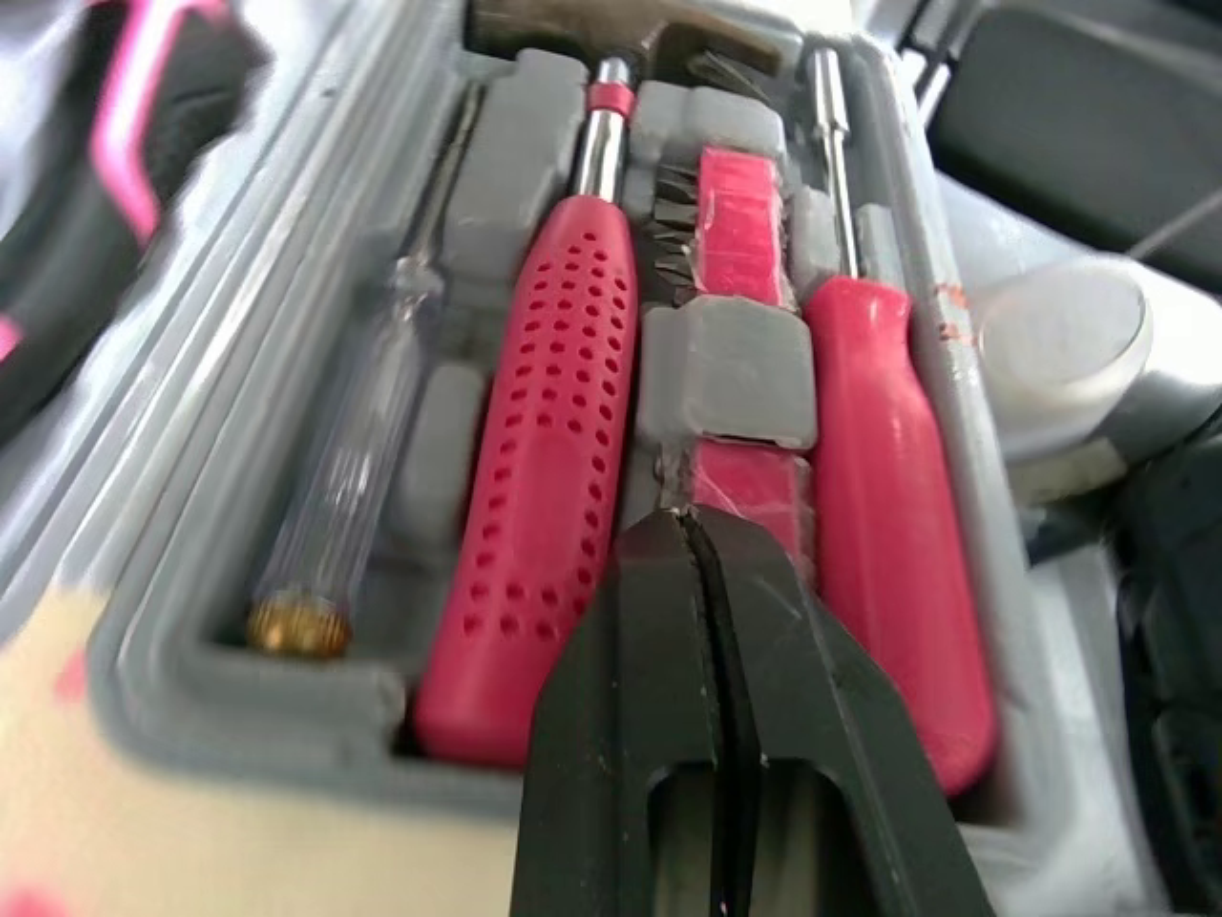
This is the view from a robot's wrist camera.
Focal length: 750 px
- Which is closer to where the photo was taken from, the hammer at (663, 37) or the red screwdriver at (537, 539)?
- The red screwdriver.
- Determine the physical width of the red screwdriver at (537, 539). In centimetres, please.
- 2.0 centimetres.
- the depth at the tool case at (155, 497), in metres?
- 0.088 metres.
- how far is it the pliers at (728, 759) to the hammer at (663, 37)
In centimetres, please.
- 16.4 centimetres.
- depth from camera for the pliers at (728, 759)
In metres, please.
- 0.059 metres.
